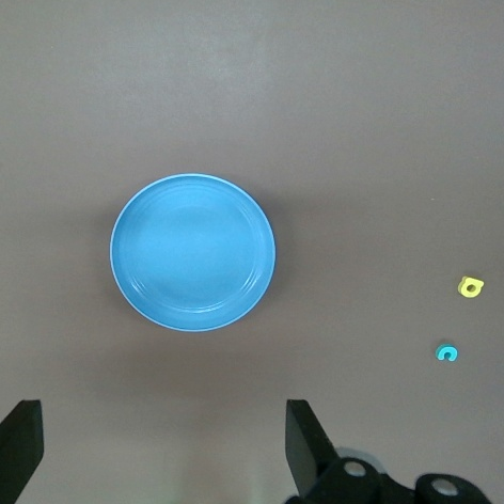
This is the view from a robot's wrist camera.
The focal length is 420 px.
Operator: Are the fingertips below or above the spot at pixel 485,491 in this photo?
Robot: above
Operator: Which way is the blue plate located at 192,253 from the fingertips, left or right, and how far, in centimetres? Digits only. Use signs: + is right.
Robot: 1.1
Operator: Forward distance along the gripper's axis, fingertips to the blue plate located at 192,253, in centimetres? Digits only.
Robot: 35.6
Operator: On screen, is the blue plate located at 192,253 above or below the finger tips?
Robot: above
